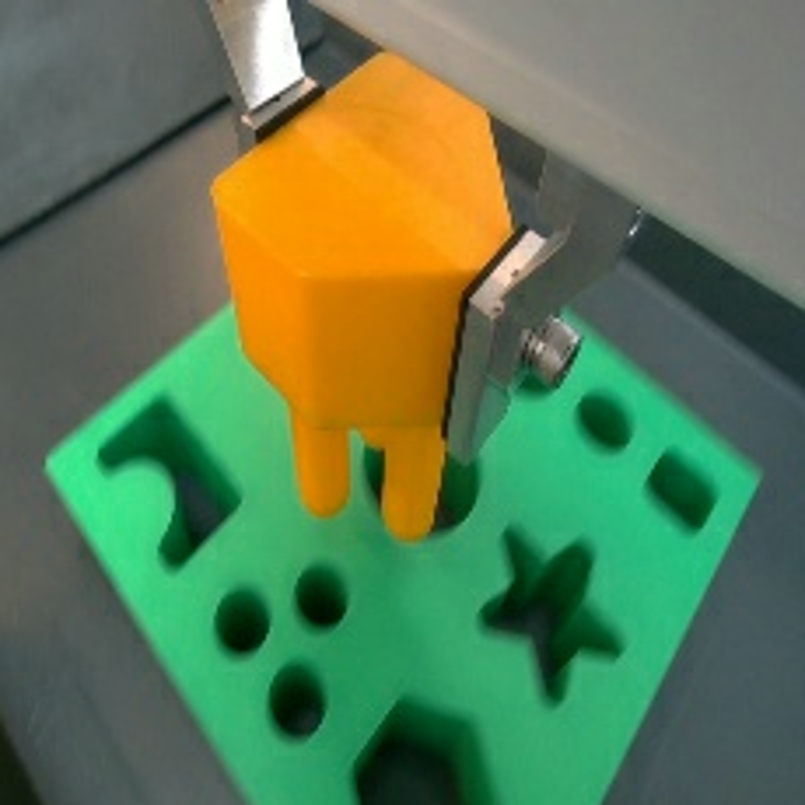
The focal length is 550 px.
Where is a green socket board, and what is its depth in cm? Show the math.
Location: (516, 652)
Opposite edges: (196, 721), (686, 416)
Span in the image = sqrt((686 - 196)^2 + (721 - 416)^2) = 577 px
True span: about 24.4 cm
Distance from the camera = focal length * true span / span in the image = 550 * 24.4 / 577 = 23.3 cm
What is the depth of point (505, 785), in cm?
19.2
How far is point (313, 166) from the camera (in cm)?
12.5
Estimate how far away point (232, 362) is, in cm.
26.8
